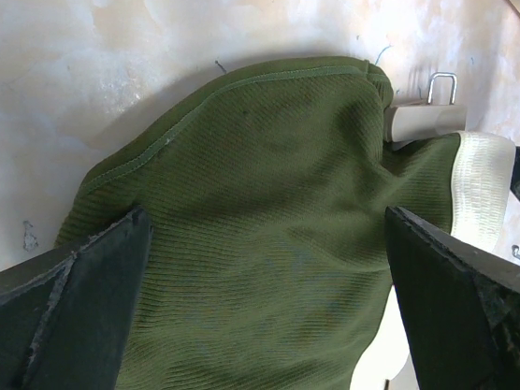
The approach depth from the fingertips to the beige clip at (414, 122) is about 8.4 centimetres.
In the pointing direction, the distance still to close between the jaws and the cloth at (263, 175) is 3.1 centimetres.
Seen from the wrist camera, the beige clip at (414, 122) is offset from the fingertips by 8.4 centimetres to the right.
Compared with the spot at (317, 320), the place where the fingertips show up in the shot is higher.
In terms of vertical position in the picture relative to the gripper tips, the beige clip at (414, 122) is further up.
